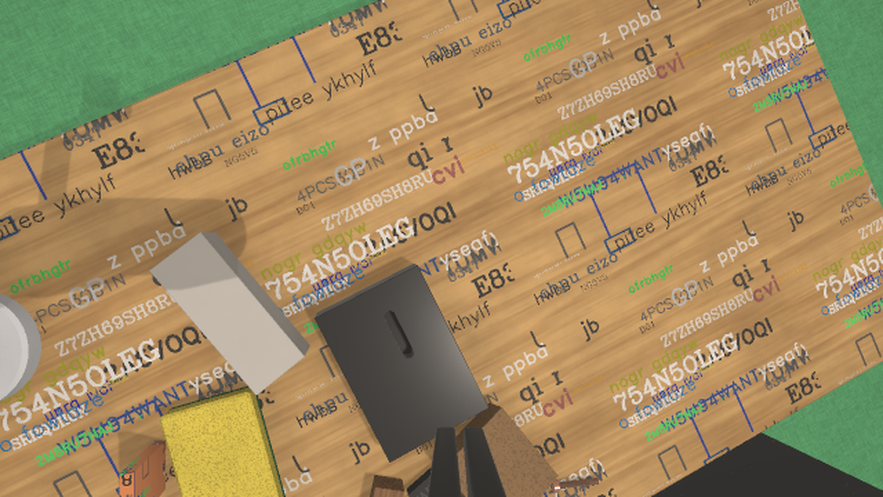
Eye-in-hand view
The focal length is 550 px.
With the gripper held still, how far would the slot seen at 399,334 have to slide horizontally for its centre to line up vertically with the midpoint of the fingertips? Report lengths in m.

0.027

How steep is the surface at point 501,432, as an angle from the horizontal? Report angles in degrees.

12

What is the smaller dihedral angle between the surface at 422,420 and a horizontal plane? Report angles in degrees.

0

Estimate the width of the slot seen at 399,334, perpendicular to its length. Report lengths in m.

0.009

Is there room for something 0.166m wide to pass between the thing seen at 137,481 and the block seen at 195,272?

No

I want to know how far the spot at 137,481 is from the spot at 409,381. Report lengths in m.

0.207

